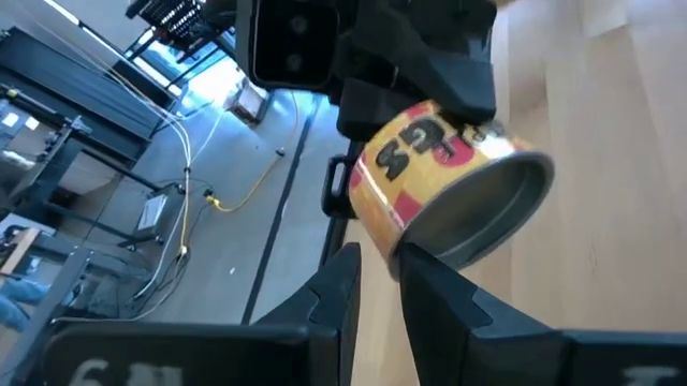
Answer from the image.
need to line up on the can, how much each way
right: 2.1 centimeters, then up: 2.3 centimeters
Find the depth of the can.
approx. 10.4 centimeters
